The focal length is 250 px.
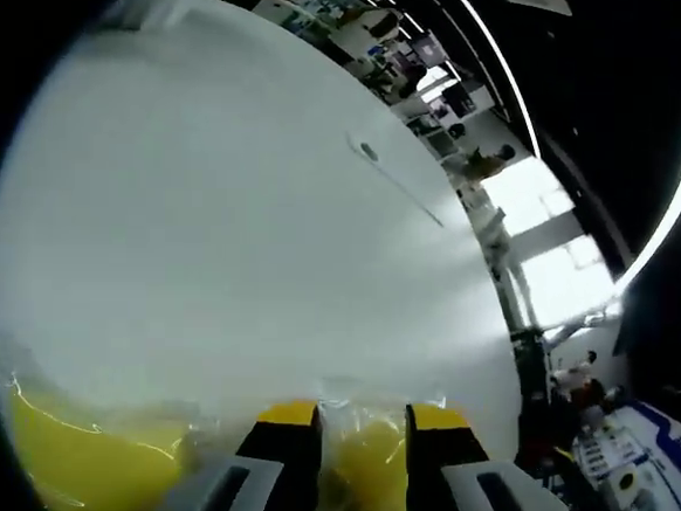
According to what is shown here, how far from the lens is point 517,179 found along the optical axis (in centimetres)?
395.9

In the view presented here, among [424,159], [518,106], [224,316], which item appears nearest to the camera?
[224,316]

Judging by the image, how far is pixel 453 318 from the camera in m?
0.328

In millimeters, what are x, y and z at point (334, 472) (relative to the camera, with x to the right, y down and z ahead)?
(-8, 125, 103)

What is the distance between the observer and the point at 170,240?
0.110 meters

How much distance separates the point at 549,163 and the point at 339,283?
221.31 inches

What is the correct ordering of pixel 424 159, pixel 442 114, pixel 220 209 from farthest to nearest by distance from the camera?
pixel 442 114 → pixel 424 159 → pixel 220 209

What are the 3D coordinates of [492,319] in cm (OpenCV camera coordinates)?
(38.6, 15.6, 53.3)

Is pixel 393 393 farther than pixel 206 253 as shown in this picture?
Yes

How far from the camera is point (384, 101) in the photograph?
2.182 meters

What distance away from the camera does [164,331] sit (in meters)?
0.089

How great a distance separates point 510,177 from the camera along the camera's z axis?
4.067 m

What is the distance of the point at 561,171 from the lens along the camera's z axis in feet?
10.287

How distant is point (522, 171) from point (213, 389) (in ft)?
18.630

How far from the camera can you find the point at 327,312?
16.7 cm

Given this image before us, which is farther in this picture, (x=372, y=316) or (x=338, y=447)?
(x=372, y=316)

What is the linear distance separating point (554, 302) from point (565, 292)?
0.954 ft

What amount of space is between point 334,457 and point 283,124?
0.976ft

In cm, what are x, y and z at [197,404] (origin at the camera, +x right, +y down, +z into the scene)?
(-6.7, 6.3, 8.3)

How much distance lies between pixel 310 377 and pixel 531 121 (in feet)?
17.373

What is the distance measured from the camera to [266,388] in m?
0.111

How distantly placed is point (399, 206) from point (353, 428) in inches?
12.09

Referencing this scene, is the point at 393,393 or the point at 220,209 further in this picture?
the point at 393,393
